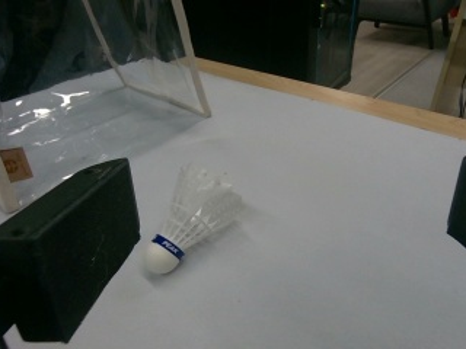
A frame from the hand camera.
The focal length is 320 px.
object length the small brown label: 3 centimeters
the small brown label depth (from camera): 28 centimeters
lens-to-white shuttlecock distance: 25 centimeters
